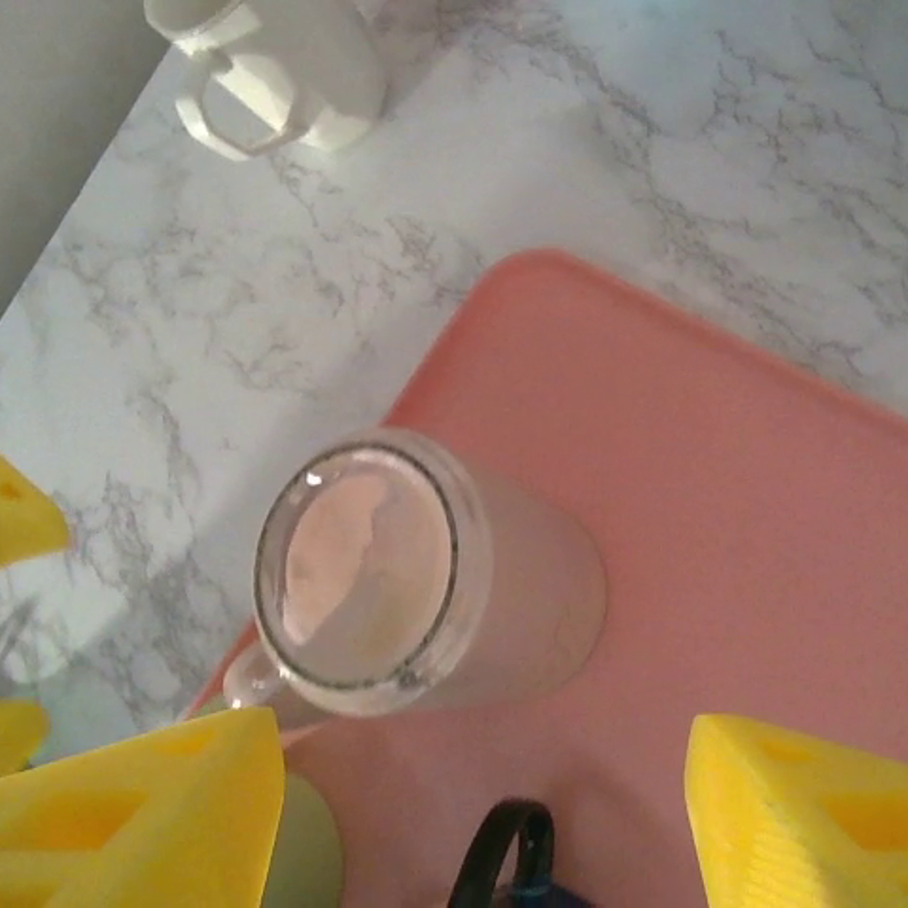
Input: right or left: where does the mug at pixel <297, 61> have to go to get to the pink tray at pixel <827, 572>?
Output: right
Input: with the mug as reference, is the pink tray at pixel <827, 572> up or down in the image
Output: down
